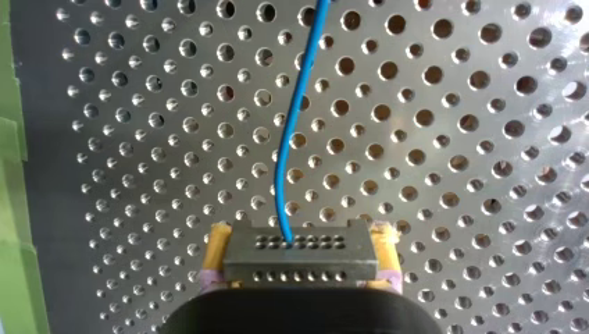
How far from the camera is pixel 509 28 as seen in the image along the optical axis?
7.08 inches

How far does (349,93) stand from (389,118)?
0.91 inches

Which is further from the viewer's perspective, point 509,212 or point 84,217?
point 84,217

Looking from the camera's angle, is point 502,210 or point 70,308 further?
point 70,308

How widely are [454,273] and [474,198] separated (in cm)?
4.5

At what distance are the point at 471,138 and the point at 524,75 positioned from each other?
0.113 feet

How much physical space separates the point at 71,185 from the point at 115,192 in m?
0.030

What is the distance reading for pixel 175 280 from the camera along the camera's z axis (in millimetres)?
272

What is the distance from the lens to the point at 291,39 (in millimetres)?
201

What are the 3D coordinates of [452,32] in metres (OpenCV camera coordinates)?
(0.069, -0.064, 0.185)

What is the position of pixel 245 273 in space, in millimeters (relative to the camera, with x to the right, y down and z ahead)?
(-14, 26, 115)

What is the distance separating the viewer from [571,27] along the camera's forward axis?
0.175 meters

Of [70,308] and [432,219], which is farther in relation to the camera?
[70,308]

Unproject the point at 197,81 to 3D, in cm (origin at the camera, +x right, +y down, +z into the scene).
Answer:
(-5.1, -5.0, 21.7)

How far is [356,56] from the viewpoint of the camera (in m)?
0.197

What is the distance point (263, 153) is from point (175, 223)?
7.5cm

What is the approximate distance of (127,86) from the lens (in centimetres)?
22.7

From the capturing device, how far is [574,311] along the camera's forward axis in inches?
8.76

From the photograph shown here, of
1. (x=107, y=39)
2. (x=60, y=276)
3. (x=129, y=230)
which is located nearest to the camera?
(x=107, y=39)

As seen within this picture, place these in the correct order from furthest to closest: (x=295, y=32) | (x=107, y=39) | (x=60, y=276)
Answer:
(x=60, y=276) > (x=107, y=39) > (x=295, y=32)

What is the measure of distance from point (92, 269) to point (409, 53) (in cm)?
24.1

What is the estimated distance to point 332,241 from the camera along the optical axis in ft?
0.388

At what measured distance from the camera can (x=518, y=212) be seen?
0.209m
